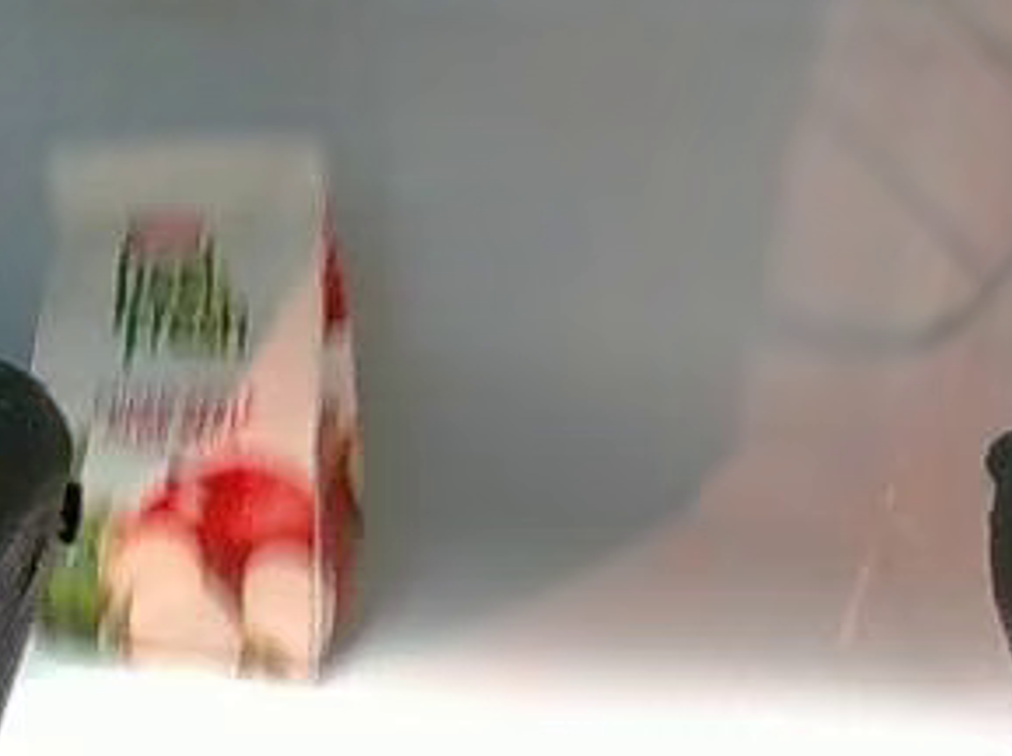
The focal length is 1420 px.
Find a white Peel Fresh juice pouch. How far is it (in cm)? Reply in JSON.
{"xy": [190, 351], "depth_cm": 31.9}
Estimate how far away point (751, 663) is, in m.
0.338
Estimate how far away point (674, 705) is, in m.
0.323
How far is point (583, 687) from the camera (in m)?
0.327
